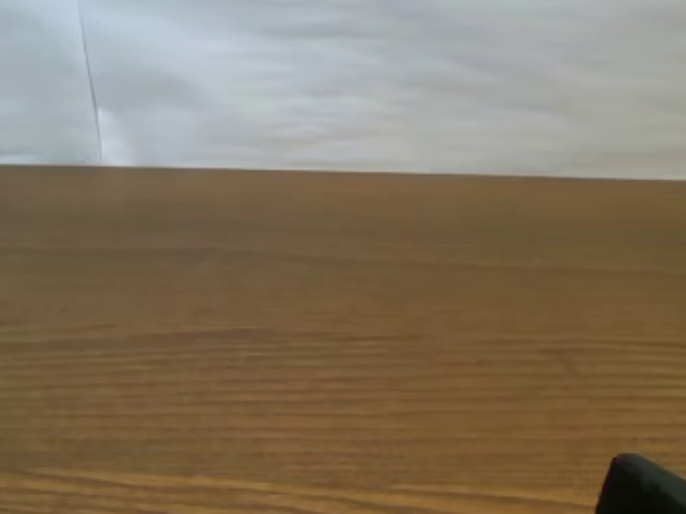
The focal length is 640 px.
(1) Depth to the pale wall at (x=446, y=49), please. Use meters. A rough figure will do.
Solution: 0.59 meters from the camera.
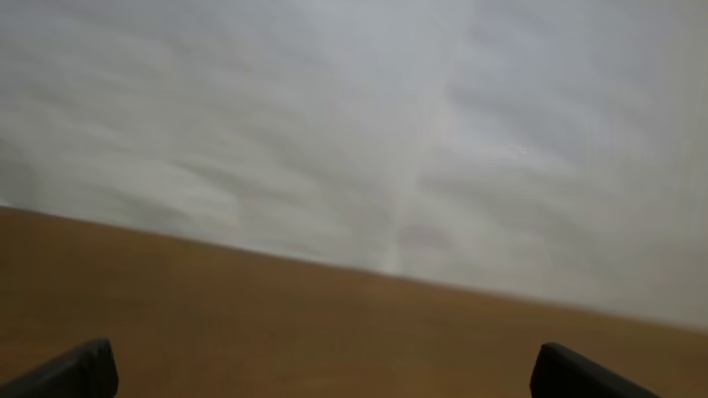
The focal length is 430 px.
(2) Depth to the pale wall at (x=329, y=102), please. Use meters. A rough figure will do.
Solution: 0.61 meters from the camera.
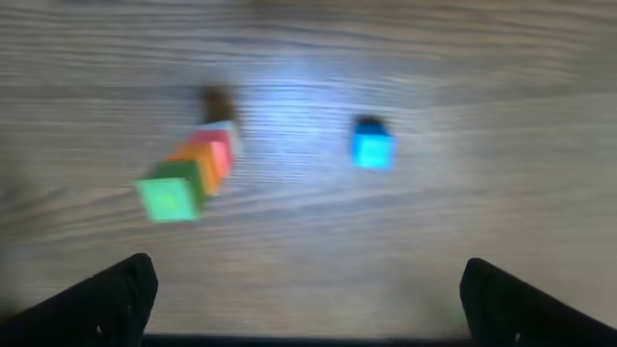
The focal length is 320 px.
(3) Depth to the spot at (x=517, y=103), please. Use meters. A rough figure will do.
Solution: 0.24 meters from the camera.
